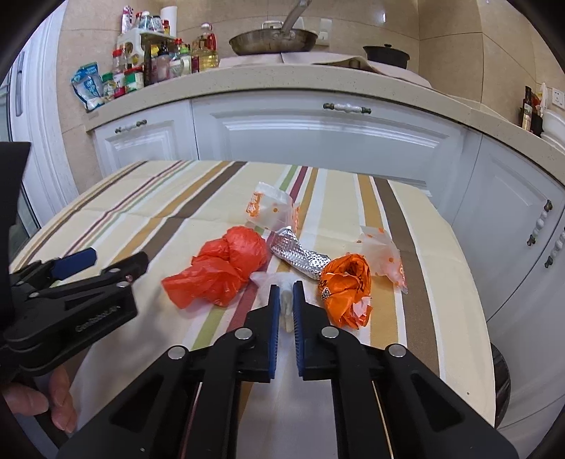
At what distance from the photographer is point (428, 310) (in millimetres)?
157

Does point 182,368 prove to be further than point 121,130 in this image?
No

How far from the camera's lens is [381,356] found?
66 mm

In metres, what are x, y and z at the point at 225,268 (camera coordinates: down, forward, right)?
(0.022, 0.152, -0.043)

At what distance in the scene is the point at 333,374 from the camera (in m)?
0.07

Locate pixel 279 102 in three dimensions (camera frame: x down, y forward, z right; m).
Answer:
(-0.322, 0.444, -0.014)

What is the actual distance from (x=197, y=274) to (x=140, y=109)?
58.4 cm

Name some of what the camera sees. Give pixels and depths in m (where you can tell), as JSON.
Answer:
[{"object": "red plastic bag", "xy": [222, 272], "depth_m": 0.149}, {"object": "frying pan", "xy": [274, 41]}, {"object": "foil wrapper", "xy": [300, 254], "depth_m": 0.198}, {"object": "orange crumpled wrapper", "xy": [348, 286], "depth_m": 0.147}, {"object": "crumpled white tissue", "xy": [286, 304], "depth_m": 0.131}]

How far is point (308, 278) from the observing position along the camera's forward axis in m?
0.19

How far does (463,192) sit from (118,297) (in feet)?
2.63

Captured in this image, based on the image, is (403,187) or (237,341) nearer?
(237,341)

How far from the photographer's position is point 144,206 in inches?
11.92

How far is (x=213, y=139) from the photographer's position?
1.680 feet

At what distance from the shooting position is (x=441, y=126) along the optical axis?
440mm

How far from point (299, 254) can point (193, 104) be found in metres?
0.50

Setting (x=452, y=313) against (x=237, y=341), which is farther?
(x=452, y=313)

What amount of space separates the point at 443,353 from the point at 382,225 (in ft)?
0.57

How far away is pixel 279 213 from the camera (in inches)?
8.91
